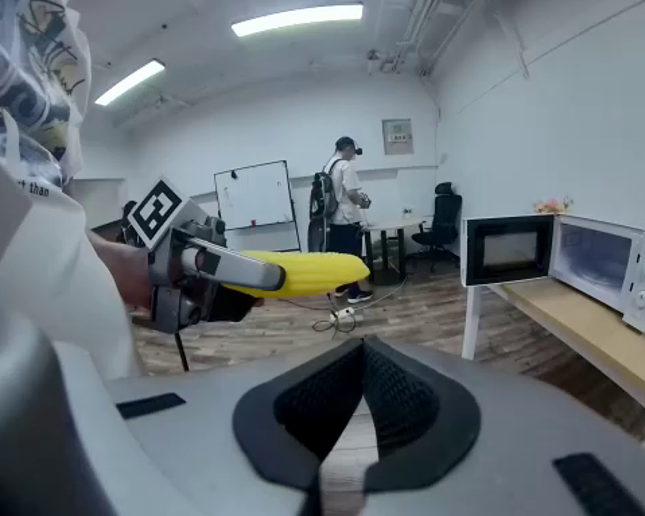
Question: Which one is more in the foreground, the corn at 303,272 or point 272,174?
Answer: The corn at 303,272

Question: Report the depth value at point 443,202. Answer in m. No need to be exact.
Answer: 2.5 m

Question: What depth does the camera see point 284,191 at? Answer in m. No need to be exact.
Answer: 2.9 m

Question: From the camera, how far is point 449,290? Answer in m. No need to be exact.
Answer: 1.9 m

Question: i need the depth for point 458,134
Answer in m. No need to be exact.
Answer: 1.9 m

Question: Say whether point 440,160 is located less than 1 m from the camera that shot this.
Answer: No

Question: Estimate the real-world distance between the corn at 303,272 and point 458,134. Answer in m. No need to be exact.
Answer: 2.9 m

